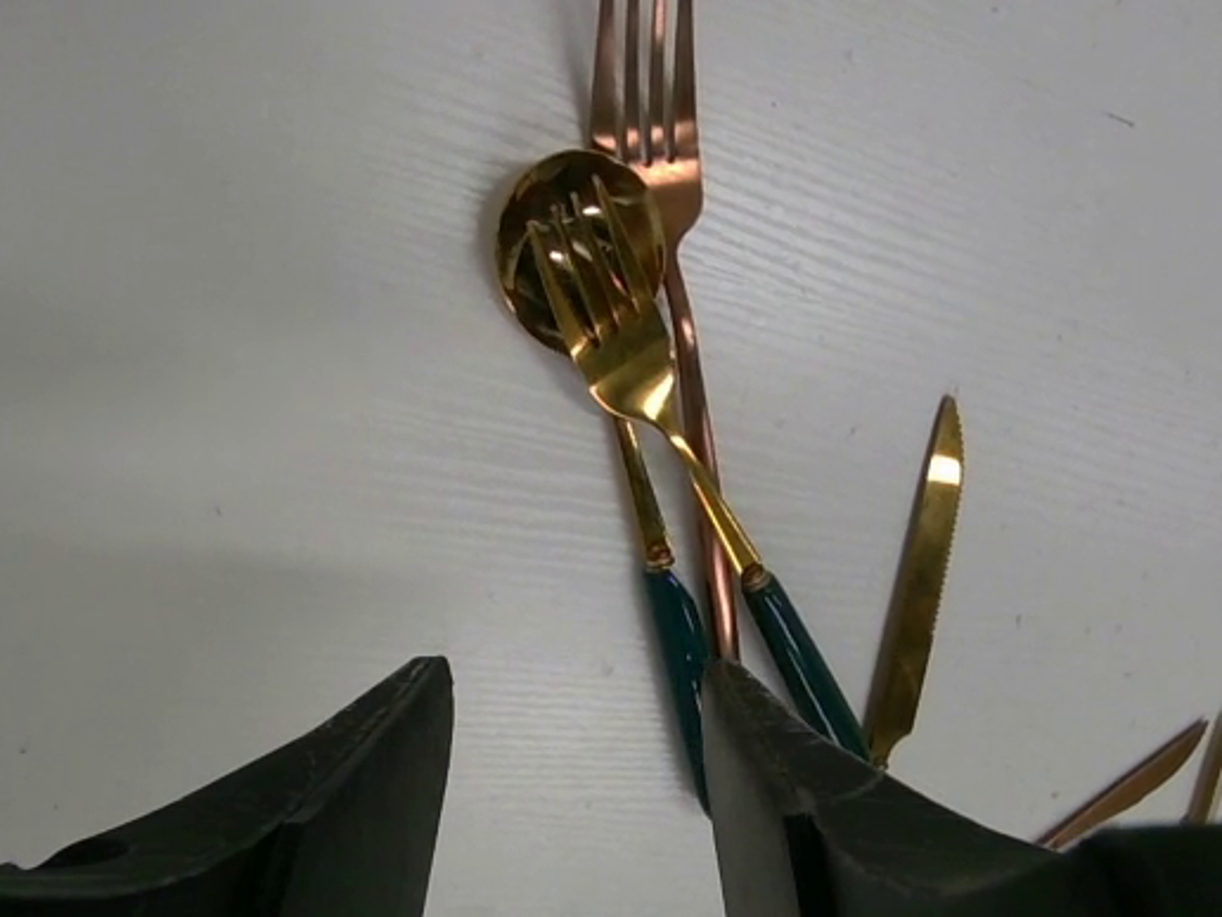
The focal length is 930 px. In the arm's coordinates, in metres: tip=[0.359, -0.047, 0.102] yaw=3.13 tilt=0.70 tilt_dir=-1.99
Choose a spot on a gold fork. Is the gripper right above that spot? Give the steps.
Gold fork: at (616, 340)
Spot straight below the gripper: (469, 555)
Offset right in the picture ≈ 0.032 m
Offset up in the picture ≈ 0.052 m
Picture right, in the arm's axes = (cos(yaw), sin(yaw)) = (cos(3.13), sin(3.13)) = (-1.000, 0.012)
Picture up, in the arm's axes = (-sin(yaw), cos(yaw)) = (-0.012, -1.000)
Move = offset right * picture right + offset up * picture up = 0.032 * (-1.000, 0.012) + 0.052 * (-0.012, -1.000) = (-0.033, -0.052) m
Goal = tip + move = (0.359, -0.047) + (-0.033, -0.052) = (0.326, -0.099) m
Length of the move = sqrt((-0.033)^2 + (-0.052)^2) = 0.062 m
Lined up (within 0.02 m)? 0.062 >= 0.02, so no
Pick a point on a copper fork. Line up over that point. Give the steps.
Copper fork: at (654, 136)
Spot straight below the gripper: (469, 555)
Offset right in the picture ≈ 0.045 m
Offset up in the picture ≈ 0.098 m
Picture right, in the arm's axes = (cos(yaw), sin(yaw)) = (cos(3.13), sin(3.13)) = (-1.000, 0.012)
Picture up, in the arm's axes = (-sin(yaw), cos(yaw)) = (-0.012, -1.000)
Move = offset right * picture right + offset up * picture up = 0.045 * (-1.000, 0.012) + 0.098 * (-0.012, -1.000) = (-0.046, -0.097) m
Goal = tip + move = (0.359, -0.047) + (-0.046, -0.097) = (0.313, -0.144) m
Length of the move = sqrt((-0.046)^2 + (-0.097)^2) = 0.107 m
Lined up before moving (within 0.02 m)? 0.107 >= 0.02, so no
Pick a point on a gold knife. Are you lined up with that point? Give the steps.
Gold knife: at (934, 522)
Spot straight below the gripper: (469, 555)
Offset right in the picture ≈ 0.137 m
Offset up in the picture ≈ 0.000 m
Picture right, in the arm's axes = (cos(yaw), sin(yaw)) = (cos(3.13), sin(3.13)) = (-1.000, 0.012)
Picture up, in the arm's axes = (-sin(yaw), cos(yaw)) = (-0.012, -1.000)
Move = offset right * picture right + offset up * picture up = 0.137 * (-1.000, 0.012) + 0.000 * (-0.012, -1.000) = (-0.137, 0.002) m
Goal = tip + move = (0.359, -0.047) + (-0.137, 0.002) = (0.222, -0.045) m
Length of the move = sqrt((-0.137)^2 + 0.002^2) = 0.137 m
Lined up (within 0.02 m)? 0.137 >= 0.02, so no
